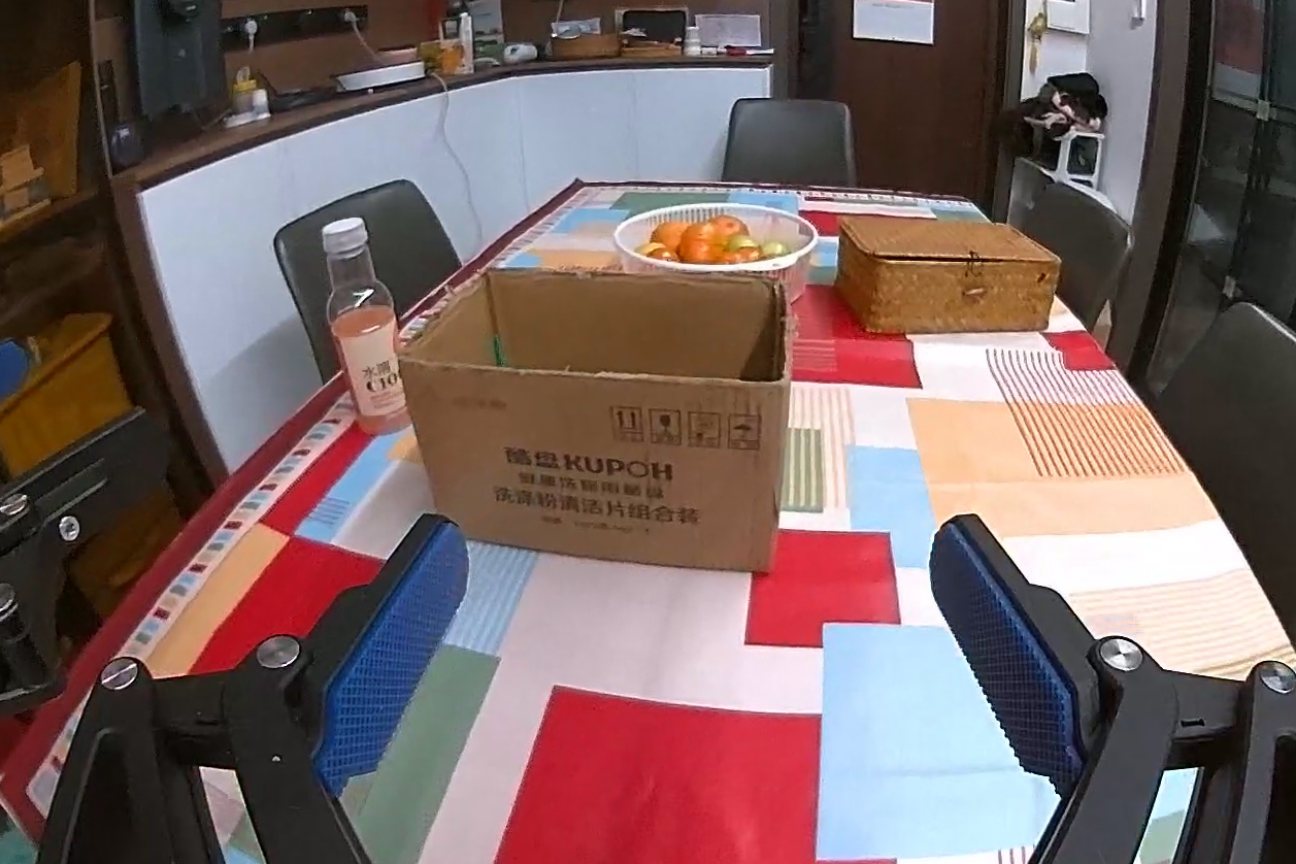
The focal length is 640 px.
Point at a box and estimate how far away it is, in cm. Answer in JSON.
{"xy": [589, 411], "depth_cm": 34.6}
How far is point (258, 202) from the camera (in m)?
0.993
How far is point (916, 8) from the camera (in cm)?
222.0
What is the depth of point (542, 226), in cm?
109.9
